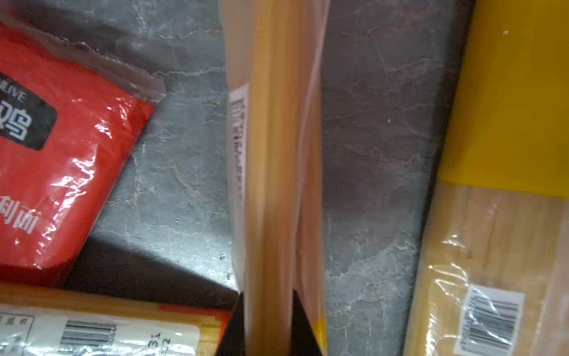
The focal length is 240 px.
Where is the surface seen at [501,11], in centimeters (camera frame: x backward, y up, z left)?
(-11.9, 7.2, -9.9)

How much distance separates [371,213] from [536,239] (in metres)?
0.074

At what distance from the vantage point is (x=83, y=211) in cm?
10.7

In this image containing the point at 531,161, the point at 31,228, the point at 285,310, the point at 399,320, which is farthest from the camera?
the point at 399,320

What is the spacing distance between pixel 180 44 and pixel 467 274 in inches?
7.24

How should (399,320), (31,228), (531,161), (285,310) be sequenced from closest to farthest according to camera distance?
(285,310) → (31,228) → (531,161) → (399,320)

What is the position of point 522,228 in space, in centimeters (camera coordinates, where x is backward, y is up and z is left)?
(-13.0, -2.2, -11.5)

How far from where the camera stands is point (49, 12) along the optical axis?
0.348 ft

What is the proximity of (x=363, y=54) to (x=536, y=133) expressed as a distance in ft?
0.282

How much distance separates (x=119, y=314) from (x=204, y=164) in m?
0.078

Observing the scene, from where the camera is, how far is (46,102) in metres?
0.090

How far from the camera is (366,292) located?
0.153 m

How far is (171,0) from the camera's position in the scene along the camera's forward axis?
113 millimetres

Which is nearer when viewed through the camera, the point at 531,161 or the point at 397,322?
the point at 531,161

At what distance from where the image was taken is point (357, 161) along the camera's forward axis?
0.140m

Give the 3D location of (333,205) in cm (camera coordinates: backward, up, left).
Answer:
(-14.2, -1.4, -2.7)

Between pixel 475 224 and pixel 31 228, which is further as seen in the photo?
pixel 475 224

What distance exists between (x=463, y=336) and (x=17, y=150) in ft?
0.749

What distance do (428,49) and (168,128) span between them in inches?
5.65

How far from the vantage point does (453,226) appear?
0.442 feet

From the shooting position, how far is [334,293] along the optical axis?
151 millimetres

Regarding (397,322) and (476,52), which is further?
(397,322)

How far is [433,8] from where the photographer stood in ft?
0.431
